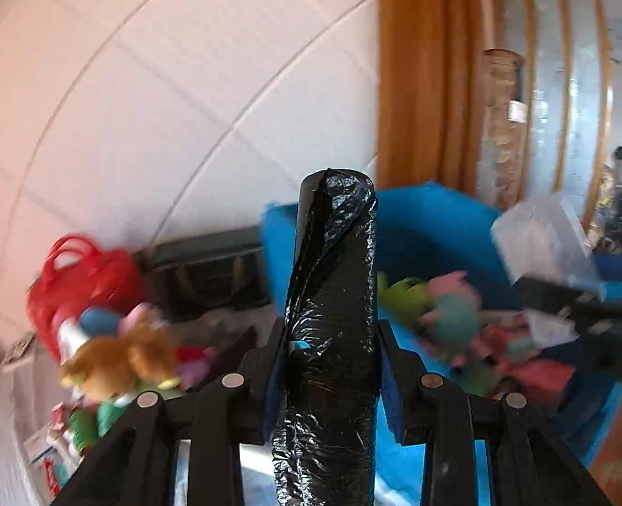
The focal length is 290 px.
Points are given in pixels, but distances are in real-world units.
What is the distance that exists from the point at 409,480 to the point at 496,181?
3.724 ft

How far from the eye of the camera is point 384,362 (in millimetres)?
86

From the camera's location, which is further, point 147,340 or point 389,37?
point 389,37

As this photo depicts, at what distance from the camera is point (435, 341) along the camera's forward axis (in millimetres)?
395

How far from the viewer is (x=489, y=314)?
0.431 meters

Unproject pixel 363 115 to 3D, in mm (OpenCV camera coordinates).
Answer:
(150, -408, 773)

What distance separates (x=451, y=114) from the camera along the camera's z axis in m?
0.759

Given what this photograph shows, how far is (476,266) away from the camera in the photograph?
501mm

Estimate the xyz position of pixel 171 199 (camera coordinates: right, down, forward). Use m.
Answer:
(-0.336, -0.125, 0.624)

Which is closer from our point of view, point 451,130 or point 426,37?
point 426,37

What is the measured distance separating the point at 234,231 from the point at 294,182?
21.3 cm

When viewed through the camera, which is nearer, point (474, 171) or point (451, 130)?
point (451, 130)

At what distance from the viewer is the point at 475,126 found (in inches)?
32.79

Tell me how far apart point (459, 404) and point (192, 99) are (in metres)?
0.696

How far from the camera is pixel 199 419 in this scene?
0.187 ft

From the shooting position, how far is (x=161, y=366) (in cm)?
31.8

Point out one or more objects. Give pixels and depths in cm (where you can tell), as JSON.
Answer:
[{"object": "dark box", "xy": [209, 273], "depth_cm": 59.6}, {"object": "clear box", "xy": [546, 245]}, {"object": "red bag", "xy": [83, 278], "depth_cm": 41.1}, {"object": "brown plush bear", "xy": [120, 362], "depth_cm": 29.2}]
